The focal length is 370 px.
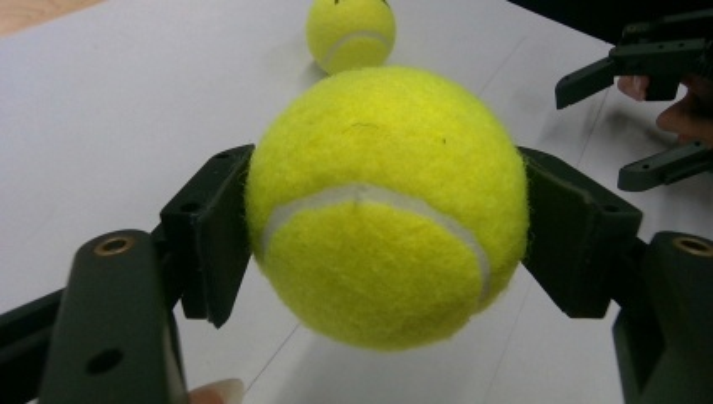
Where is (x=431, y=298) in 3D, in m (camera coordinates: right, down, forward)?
(0.016, 0.020, 0.074)

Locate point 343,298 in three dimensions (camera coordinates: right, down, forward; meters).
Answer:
(-0.002, 0.020, 0.076)

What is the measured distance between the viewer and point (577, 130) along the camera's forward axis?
0.978ft

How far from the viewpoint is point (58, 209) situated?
0.194 meters

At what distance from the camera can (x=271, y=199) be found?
0.080 m

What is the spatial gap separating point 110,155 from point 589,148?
13.45 inches

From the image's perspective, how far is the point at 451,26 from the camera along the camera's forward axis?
364 mm

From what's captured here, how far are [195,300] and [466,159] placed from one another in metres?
0.066

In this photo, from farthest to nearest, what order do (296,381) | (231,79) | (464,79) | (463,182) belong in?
(464,79), (231,79), (296,381), (463,182)

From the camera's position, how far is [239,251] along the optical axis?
92 millimetres

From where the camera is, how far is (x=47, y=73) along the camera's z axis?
0.250m

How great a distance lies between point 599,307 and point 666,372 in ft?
0.089

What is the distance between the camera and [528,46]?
1.184 feet

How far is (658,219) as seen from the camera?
254mm

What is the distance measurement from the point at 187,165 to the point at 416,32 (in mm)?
248

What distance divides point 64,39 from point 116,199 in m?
0.164

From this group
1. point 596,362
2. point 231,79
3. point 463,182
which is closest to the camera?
point 463,182

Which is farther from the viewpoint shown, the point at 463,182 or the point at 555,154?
the point at 555,154

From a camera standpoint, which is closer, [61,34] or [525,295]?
[525,295]

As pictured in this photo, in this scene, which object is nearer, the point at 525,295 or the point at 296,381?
the point at 296,381

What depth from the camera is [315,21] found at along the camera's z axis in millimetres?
251

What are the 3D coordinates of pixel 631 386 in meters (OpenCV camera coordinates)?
(0.051, 0.034, 0.067)
